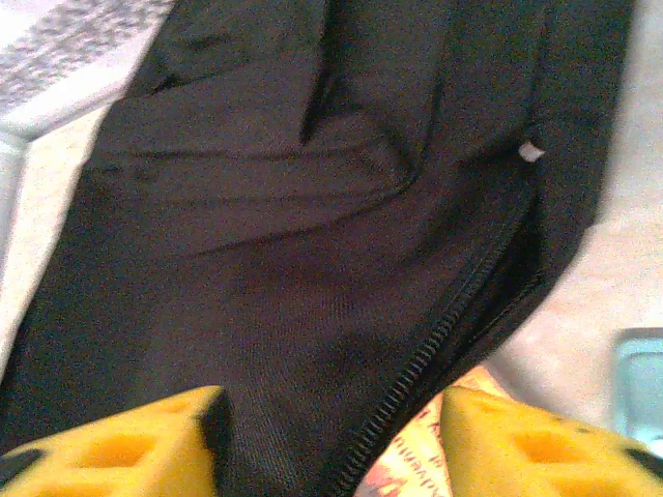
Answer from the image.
> In the left-right direction, how far is the orange book located at <435, 467> from the fingers, in cm? A rough figure will do. Answer in JSON. Use signs: + is right.
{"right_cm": 6}
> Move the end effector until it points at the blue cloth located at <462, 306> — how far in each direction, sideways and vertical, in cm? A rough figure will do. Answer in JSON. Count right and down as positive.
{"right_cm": null, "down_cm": null}
